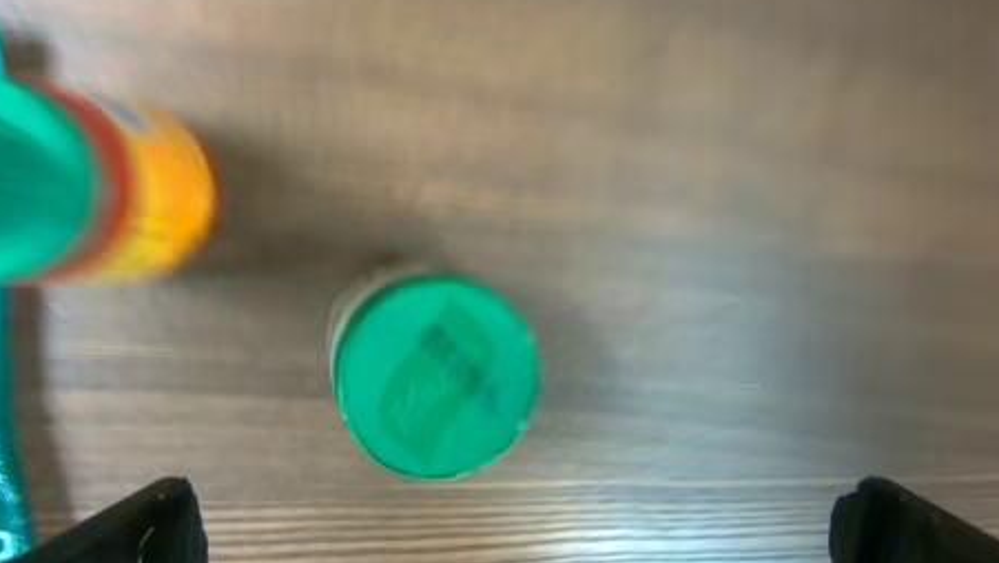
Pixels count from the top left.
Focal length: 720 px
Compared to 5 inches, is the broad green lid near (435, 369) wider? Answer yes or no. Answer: no
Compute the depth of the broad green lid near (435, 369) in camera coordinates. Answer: Along the camera's viewing axis, the broad green lid near (435, 369) is 0.226 metres out.
